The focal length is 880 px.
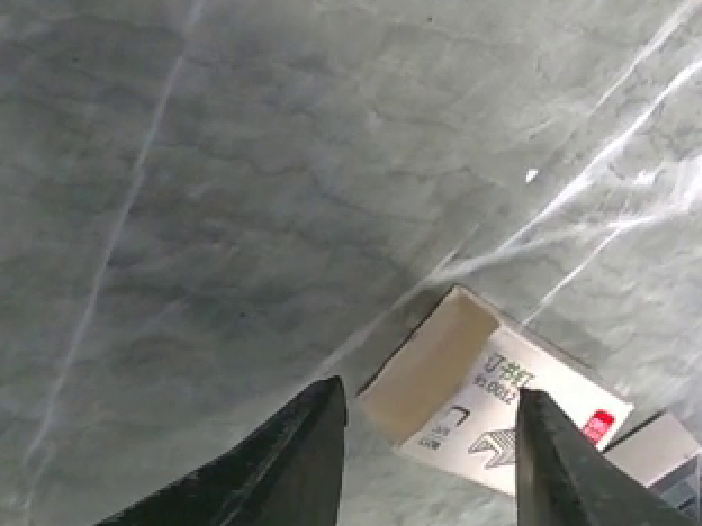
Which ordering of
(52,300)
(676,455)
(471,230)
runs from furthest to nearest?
(676,455) > (471,230) > (52,300)

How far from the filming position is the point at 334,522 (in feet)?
0.442

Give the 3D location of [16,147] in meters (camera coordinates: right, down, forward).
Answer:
(-0.041, -0.014, 0.116)

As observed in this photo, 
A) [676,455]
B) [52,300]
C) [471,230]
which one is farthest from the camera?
[676,455]

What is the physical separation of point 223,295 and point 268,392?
2.5cm

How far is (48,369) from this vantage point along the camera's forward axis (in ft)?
0.450

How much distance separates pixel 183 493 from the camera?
0.097m

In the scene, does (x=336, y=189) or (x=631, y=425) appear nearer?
(x=336, y=189)

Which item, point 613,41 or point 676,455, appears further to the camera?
point 676,455

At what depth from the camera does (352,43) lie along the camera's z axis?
4.98 inches

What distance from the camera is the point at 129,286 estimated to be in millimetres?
135

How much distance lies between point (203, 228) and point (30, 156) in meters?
0.026

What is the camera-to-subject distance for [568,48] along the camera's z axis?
14.3 centimetres

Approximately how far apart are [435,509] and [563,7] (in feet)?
0.392

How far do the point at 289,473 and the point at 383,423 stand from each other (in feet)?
0.213

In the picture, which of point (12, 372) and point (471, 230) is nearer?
point (12, 372)

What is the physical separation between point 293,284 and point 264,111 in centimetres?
3.2

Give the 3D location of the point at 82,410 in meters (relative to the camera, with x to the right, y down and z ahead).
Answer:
(-0.042, 0.023, 0.144)

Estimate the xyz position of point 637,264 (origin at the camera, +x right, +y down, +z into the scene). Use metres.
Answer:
(0.062, 0.000, 0.184)

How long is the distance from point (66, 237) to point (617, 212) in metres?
0.102

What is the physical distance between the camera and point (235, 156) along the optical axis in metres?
0.129

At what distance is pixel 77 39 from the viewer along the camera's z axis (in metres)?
0.112

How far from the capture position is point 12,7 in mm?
107
